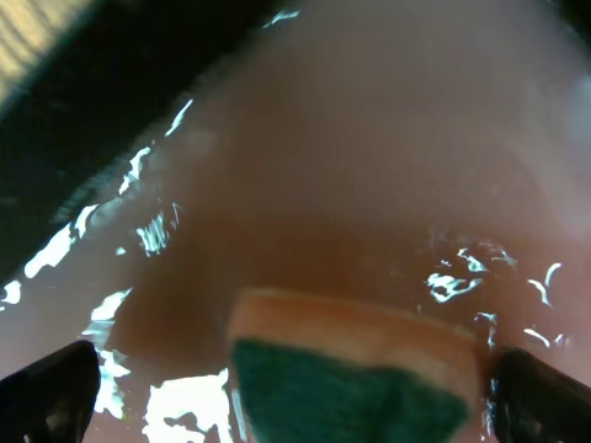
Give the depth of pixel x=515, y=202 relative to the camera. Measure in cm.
About 8.9cm
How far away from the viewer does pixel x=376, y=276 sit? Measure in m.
About 0.094m
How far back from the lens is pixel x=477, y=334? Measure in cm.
About 9.5cm
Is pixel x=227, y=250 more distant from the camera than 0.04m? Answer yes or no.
Yes
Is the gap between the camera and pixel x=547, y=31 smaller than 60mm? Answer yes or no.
No
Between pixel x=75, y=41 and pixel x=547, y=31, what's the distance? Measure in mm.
About 103mm
